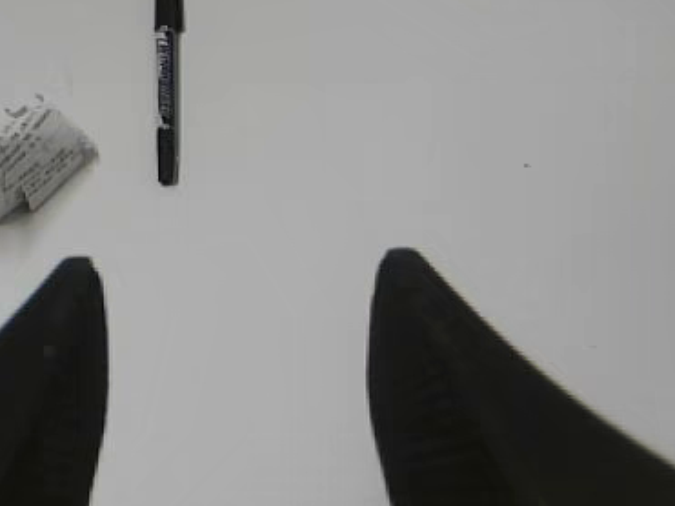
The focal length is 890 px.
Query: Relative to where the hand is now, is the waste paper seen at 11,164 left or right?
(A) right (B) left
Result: B
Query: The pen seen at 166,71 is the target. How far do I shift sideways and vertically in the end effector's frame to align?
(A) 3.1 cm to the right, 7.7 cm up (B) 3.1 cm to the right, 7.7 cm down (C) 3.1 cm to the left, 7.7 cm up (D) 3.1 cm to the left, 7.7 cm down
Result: D
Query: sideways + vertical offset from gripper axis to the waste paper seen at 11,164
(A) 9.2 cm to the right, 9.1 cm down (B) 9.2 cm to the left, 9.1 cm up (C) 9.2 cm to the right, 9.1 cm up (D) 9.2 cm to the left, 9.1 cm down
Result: D
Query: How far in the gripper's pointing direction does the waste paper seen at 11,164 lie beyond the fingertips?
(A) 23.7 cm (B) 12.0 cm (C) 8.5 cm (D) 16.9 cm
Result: A
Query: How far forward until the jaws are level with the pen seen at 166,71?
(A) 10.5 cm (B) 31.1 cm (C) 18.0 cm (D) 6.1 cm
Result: B
